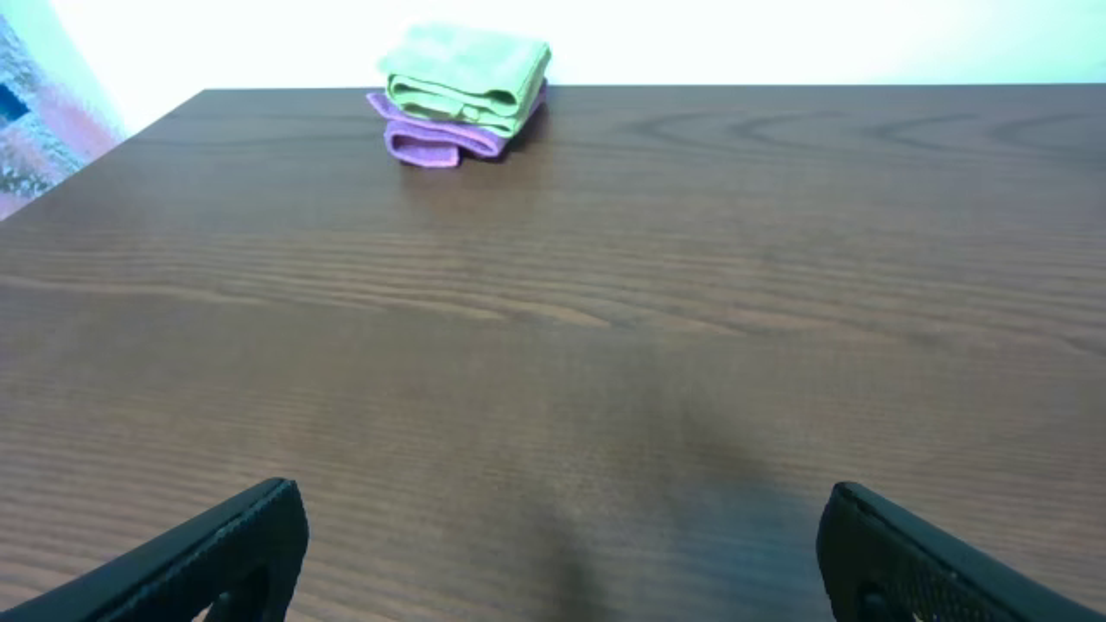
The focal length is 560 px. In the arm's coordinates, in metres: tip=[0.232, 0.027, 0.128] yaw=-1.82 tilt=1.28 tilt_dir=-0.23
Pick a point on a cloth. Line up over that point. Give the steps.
Cloth: pixel (467, 71)
Going straight down, the gripper lands: below the image
Gap right in the image ≈ -0.081 m
Gap up in the image ≈ 0.419 m
Image right, in the arm's axes = (cos(yaw), sin(yaw)) = (cos(-1.82), sin(-1.82)) = (-0.247, -0.969)
Image up, in the arm's axes = (-sin(yaw), cos(yaw)) = (0.969, -0.247)
Move = gap right × image right + gap up × image up = -0.081 × (-0.247, -0.969) + 0.419 × (0.969, -0.247) = (0.426, -0.025) m
Target = tip + move = (0.232, 0.027) + (0.426, -0.025) = (0.658, 0.002) m
Distance to move = √(0.426² + (-0.025)²) = 0.427 m
Lined up to begin with (within 0.02 m)? 0.427 ≥ 0.02, so no
